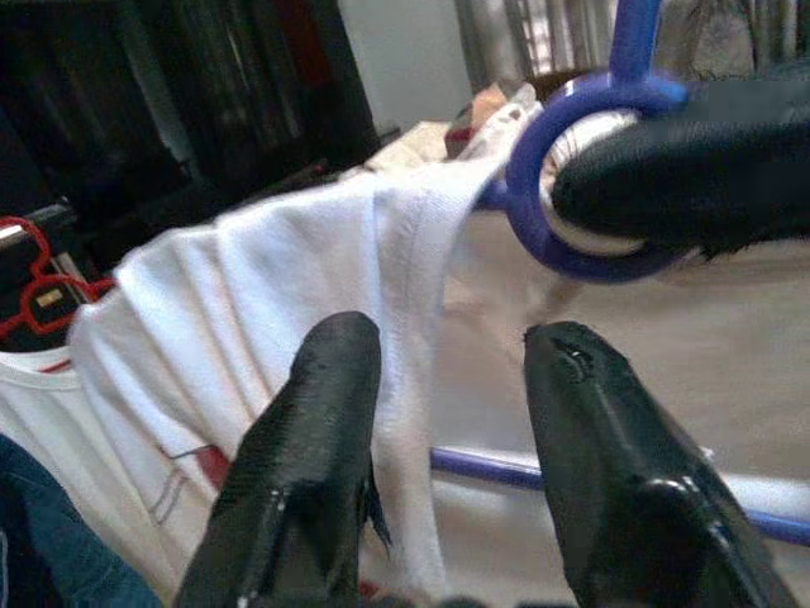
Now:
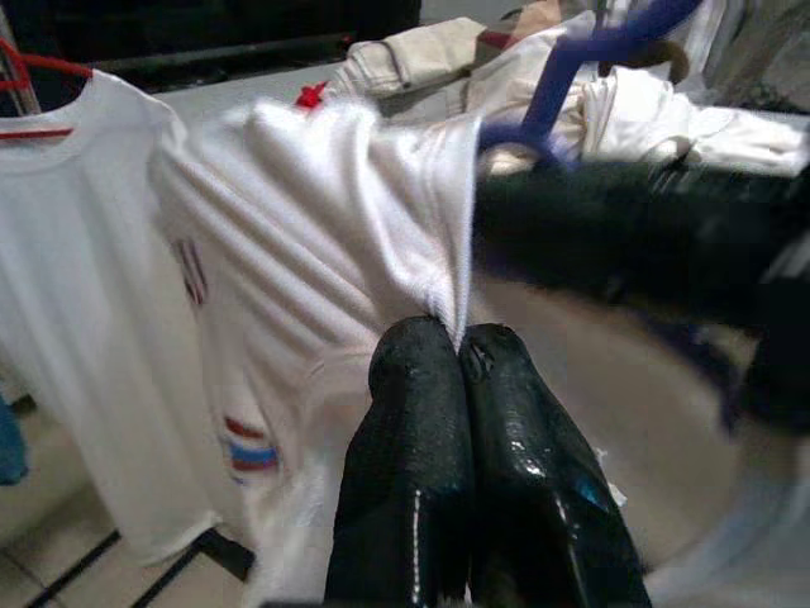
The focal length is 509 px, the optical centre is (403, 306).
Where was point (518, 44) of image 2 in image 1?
[480, 131]
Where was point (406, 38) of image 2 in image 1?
[384, 157]
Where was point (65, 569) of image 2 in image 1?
out of view
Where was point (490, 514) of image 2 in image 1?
on the gripper
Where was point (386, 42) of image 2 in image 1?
[370, 166]
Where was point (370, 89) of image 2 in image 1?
hidden
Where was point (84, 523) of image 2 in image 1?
out of view
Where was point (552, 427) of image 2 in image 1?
on the gripper
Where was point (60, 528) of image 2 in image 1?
out of view
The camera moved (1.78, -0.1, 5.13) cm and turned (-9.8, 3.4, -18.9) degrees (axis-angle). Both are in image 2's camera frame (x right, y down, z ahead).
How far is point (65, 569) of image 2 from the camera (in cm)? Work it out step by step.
Match in image 1: out of view, so can't triangulate
Depth by eye ≈ 87.9 cm
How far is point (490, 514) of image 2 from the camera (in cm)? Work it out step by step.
Match in image 1: it moves with the camera, so can't triangulate
Depth by eye ≈ 6.0 cm
